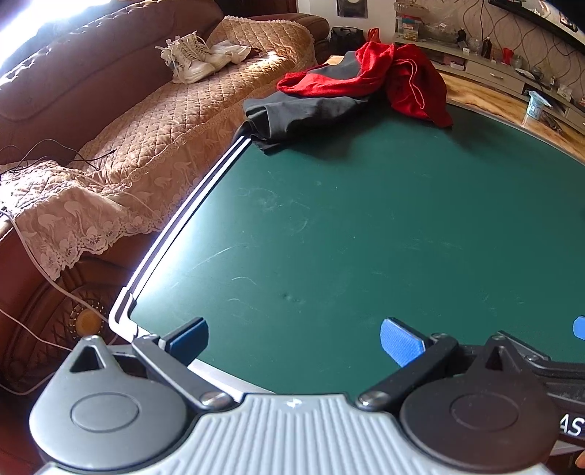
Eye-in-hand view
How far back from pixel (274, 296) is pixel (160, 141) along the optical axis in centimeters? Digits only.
40.1
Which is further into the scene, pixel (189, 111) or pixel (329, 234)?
pixel (189, 111)
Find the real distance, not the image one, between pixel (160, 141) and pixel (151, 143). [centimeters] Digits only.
2.6
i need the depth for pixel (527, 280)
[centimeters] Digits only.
21.2
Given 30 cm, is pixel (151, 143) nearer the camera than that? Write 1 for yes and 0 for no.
0
